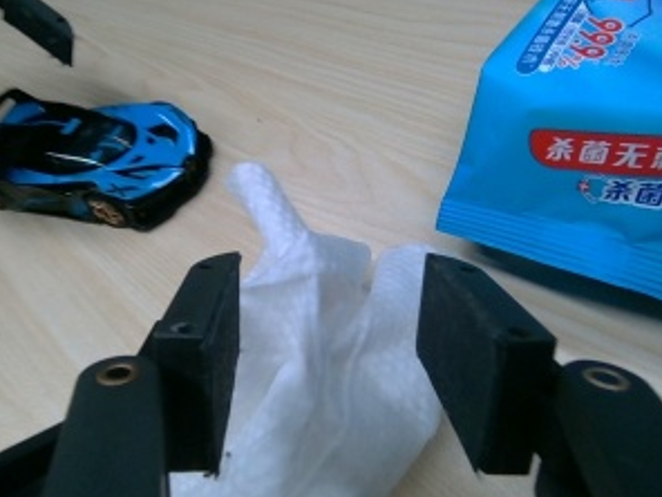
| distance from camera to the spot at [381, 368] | 13.3 cm |
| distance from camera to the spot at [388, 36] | 28.8 cm |
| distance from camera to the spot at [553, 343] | 7.0 cm |
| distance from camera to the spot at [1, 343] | 19.0 cm |
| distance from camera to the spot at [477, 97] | 15.0 cm |
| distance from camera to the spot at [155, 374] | 6.4 cm |
